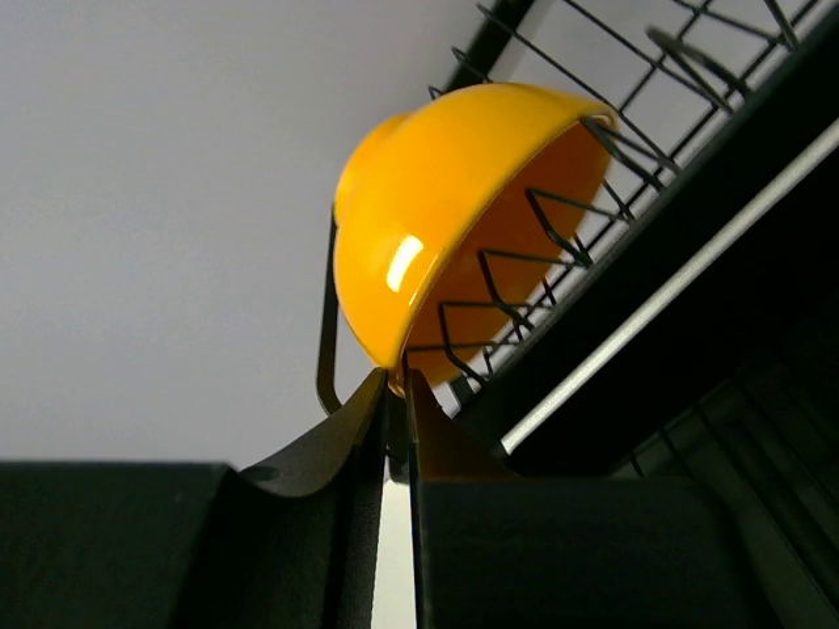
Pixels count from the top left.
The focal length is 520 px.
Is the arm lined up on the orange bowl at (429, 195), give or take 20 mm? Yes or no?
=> No
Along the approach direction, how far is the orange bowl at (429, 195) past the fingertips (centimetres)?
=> About 2.8 cm along the axis.
